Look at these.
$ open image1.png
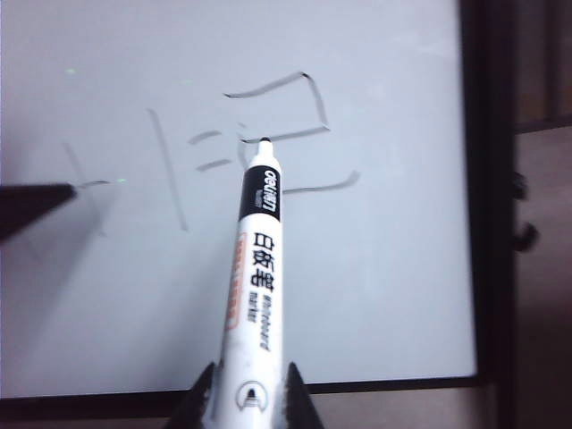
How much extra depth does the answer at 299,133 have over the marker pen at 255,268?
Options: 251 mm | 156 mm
251 mm
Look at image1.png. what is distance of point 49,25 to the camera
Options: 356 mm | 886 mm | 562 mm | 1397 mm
356 mm
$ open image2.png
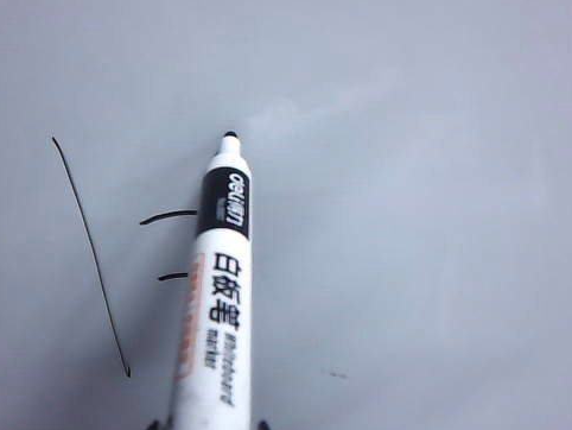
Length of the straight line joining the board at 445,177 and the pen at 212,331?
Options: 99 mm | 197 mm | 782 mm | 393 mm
99 mm
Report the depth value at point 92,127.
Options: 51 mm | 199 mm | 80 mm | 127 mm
199 mm
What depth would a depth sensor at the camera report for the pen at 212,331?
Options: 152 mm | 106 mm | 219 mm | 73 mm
106 mm
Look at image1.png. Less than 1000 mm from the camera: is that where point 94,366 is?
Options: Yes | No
Yes
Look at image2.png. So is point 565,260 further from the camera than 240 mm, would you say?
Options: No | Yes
No
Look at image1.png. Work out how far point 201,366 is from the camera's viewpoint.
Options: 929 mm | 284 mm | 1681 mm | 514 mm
514 mm
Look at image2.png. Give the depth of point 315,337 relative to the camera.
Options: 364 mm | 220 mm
220 mm
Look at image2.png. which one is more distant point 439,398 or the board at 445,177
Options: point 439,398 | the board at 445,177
point 439,398
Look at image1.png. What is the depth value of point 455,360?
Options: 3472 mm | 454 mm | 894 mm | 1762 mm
454 mm
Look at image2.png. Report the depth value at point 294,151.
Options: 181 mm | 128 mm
181 mm
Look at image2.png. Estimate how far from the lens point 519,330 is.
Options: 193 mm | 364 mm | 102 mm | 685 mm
193 mm
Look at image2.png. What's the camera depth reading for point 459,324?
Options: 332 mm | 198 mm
198 mm
